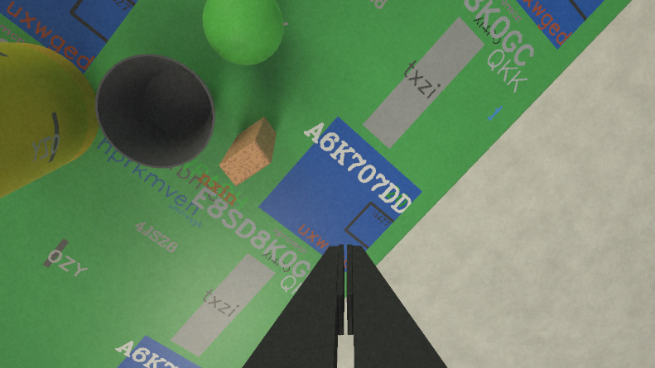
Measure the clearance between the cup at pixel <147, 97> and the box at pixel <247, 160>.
About 0.4 inches.

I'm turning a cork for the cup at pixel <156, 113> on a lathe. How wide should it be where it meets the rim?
About 2.0 inches.

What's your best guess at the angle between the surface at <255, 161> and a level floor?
About 0°.

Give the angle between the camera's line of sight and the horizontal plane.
About 73°.

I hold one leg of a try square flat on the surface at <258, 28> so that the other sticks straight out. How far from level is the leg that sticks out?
About 64°.

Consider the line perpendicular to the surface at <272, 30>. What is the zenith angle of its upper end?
About 51°.

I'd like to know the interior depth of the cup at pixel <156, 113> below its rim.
About 1.6 inches.

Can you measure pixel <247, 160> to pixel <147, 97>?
About 3.7 inches.

